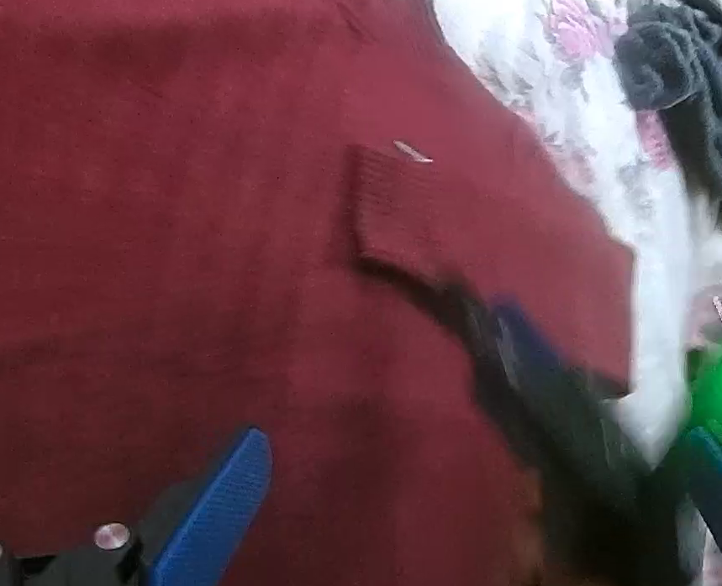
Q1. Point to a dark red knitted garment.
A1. (98, 211)

